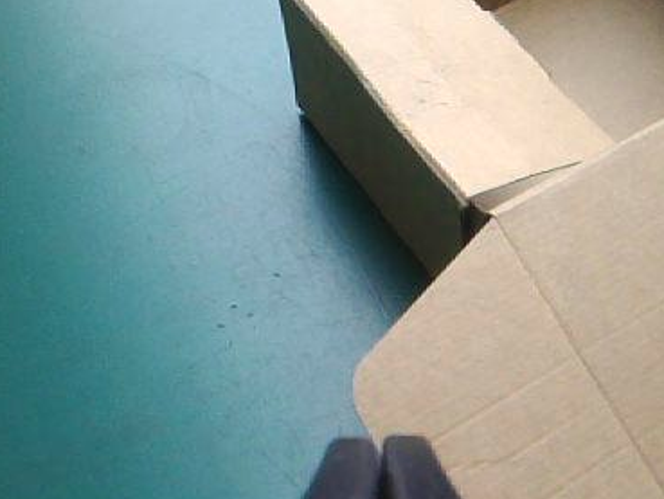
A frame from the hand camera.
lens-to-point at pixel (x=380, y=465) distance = 10.7 cm
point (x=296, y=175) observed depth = 52.0 cm
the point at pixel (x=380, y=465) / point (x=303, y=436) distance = 32.9 cm
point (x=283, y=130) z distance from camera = 54.0 cm
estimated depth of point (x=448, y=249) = 41.3 cm
